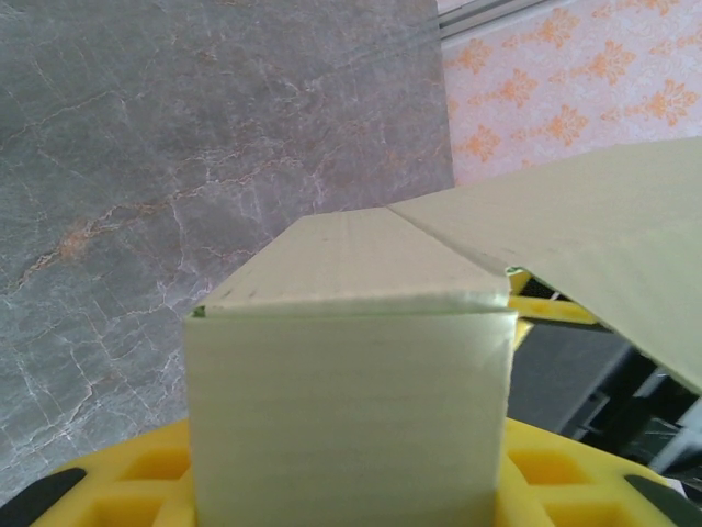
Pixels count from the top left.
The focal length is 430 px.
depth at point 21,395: 0.192 m
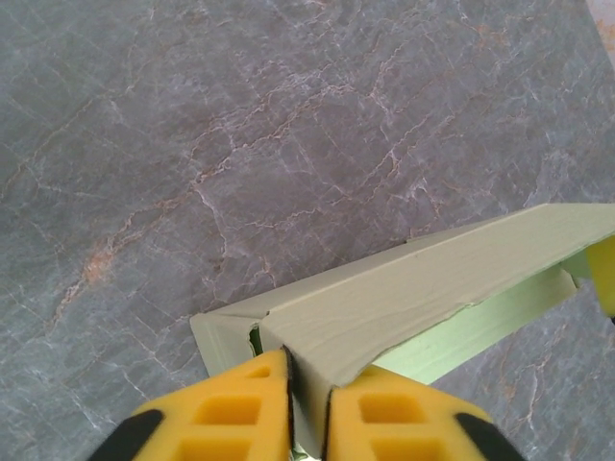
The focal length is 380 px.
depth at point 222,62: 0.226 m
